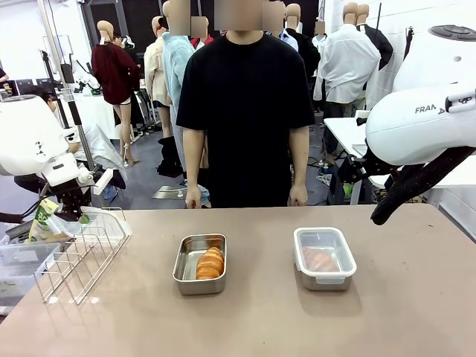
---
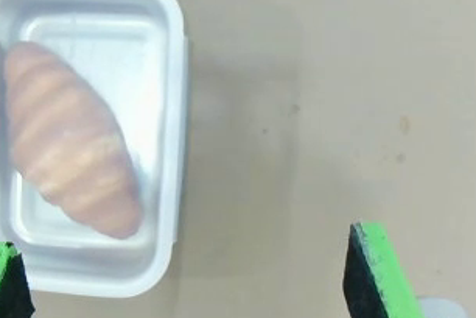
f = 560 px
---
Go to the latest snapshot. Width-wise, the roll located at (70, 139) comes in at 7 cm.
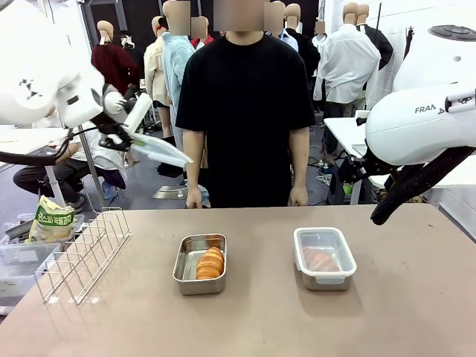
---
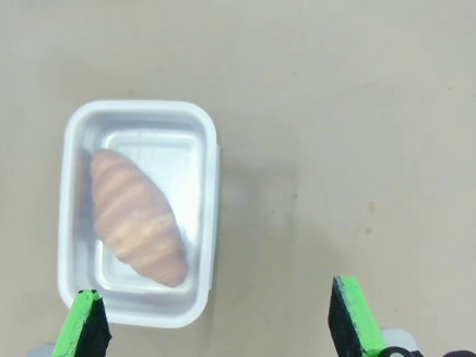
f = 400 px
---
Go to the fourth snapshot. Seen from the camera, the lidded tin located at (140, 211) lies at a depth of 35 cm.
